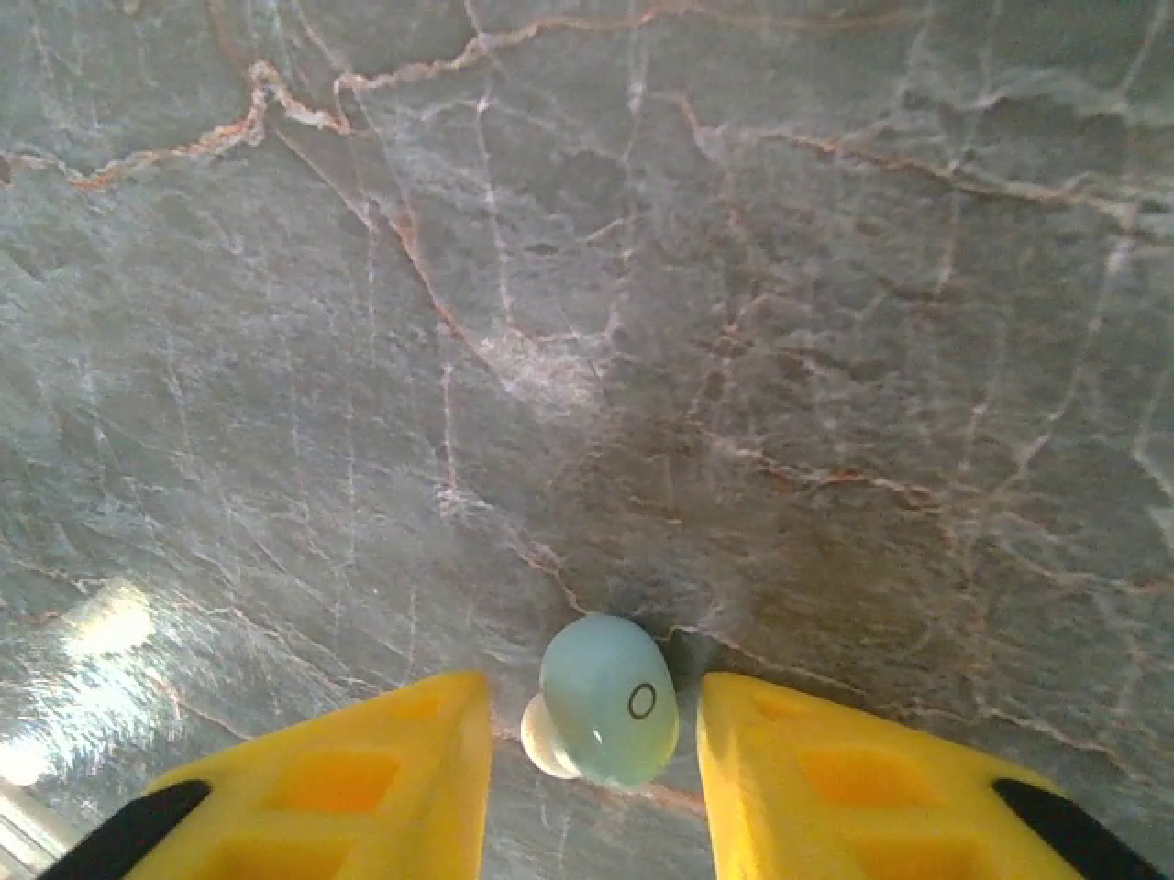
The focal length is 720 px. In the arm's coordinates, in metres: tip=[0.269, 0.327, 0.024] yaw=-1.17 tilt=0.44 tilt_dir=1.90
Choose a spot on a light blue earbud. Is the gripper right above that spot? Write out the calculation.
Light blue earbud: at (600, 723)
Spot straight below the gripper: (597, 703)
Error right in the image ~ 0.005 m
Error up in the image ~ 0.006 m, ignoring height (the point only appears below the landing spot because of the viewpoint)
Image right, in the arm's axes = (cos(yaw), sin(yaw)) = (cos(-1.17), sin(-1.17)) = (0.390, -0.921)
Image up, in the arm's axes = (-sin(yaw), cos(yaw)) = (0.921, 0.390)
Move = error right * image right + error up * image up = 0.005 * (0.390, -0.921) + 0.006 * (0.921, 0.390) = (0.007, -0.002) m
Goal = tip + move = (0.269, 0.327) + (0.007, -0.002) = (0.276, 0.325) m
Length of the move = sqrt(0.007**2 + (-0.002)**2) = 0.007 m
Lined up (within 0.02 m)? 0.007 < 0.02, so yes
